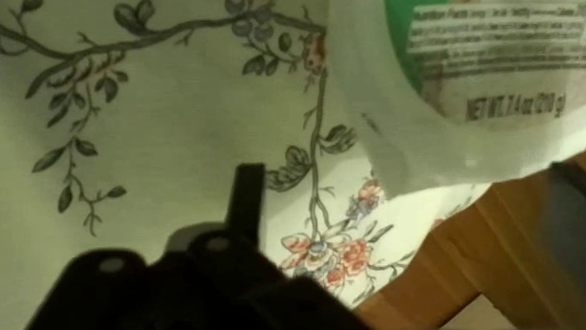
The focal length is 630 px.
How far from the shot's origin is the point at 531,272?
62.92 inches

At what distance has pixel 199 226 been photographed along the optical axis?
0.141 m

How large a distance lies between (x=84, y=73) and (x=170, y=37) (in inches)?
0.84

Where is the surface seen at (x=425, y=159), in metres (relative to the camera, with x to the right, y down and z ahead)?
(0.034, -0.001, 0.164)

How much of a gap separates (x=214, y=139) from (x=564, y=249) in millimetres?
91

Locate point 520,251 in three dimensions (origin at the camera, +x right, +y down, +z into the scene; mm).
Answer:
(545, 206, 1541)

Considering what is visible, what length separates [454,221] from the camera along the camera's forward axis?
139.5 centimetres

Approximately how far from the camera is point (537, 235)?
153.5 centimetres

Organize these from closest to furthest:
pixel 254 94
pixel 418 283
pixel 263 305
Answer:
pixel 263 305 < pixel 254 94 < pixel 418 283

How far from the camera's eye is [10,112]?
142 millimetres

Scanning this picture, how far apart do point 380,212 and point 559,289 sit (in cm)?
165.2

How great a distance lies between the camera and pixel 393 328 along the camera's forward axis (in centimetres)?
149.3

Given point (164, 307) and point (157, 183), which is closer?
point (164, 307)

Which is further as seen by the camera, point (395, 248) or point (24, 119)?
point (395, 248)

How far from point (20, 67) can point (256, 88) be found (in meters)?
0.056

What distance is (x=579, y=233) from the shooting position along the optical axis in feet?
0.492

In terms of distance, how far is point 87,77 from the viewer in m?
0.146

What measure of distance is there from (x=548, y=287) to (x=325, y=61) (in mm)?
1661

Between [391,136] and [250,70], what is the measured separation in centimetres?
3.9

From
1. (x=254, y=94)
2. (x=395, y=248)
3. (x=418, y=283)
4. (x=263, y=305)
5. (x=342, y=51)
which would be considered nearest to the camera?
(x=263, y=305)

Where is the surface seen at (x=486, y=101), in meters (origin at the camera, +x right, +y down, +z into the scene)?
(0.051, -0.017, 0.166)

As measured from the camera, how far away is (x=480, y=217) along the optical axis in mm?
1425

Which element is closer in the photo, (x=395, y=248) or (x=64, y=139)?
(x=64, y=139)
